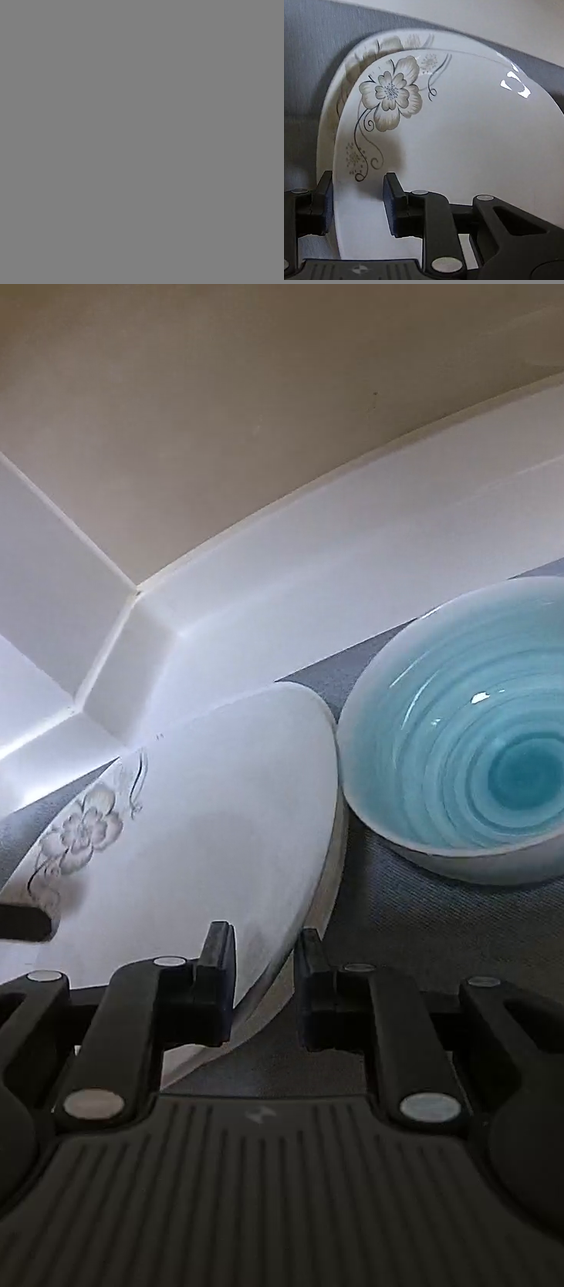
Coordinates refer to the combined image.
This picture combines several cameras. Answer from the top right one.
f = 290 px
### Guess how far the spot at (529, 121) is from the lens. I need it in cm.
22.4cm, roughly.

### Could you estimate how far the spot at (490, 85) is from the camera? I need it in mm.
Depth: 218mm.

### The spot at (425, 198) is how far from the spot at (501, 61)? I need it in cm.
Around 15.7cm, point to point.

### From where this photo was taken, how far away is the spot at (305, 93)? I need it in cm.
19.7cm, roughly.

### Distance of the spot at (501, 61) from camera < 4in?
no

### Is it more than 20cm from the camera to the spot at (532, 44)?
yes

